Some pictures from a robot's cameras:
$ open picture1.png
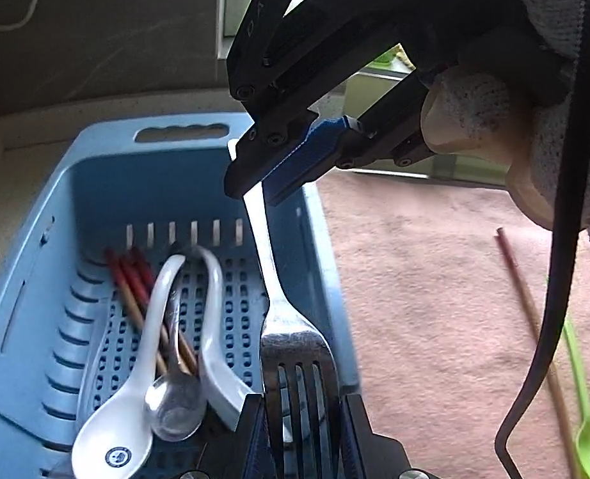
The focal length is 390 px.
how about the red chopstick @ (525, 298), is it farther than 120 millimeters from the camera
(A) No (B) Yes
(B)
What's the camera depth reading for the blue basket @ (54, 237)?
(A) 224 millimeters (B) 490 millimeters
(A)
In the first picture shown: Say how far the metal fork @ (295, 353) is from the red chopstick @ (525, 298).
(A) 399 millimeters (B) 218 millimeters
(B)
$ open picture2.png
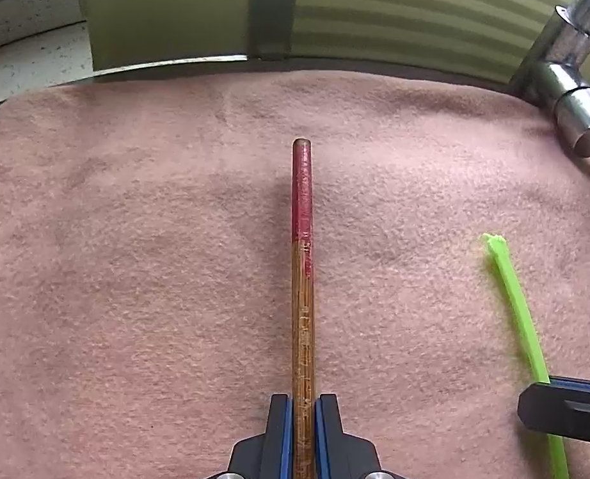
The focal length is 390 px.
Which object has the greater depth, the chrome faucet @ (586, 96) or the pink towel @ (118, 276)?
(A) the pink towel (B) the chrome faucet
(B)
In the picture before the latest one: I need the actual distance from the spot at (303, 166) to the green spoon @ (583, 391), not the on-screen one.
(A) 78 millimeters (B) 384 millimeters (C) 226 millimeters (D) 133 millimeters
(C)
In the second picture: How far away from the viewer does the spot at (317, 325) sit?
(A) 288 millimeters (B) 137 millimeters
(B)
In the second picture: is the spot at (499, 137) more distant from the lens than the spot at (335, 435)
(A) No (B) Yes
(B)
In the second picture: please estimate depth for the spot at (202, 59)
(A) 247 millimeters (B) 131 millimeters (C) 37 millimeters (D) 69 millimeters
(A)
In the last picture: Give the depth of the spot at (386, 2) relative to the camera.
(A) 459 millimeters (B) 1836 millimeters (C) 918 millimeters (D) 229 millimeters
(D)
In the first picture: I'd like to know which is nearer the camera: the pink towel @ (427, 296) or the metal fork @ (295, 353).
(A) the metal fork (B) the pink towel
(A)
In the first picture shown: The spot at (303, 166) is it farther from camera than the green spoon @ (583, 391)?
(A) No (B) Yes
(A)
